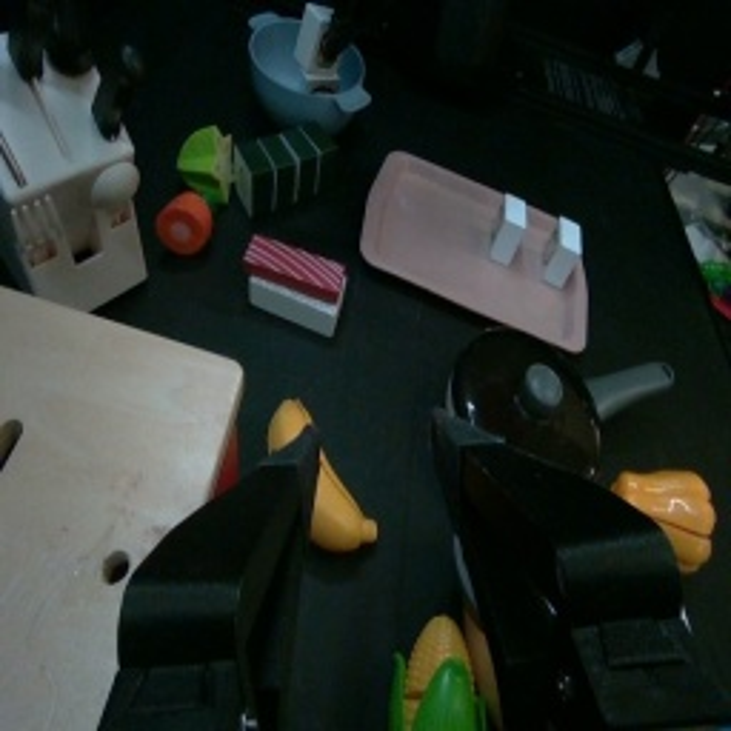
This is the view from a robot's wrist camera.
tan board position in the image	column 87, row 429
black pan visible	yes
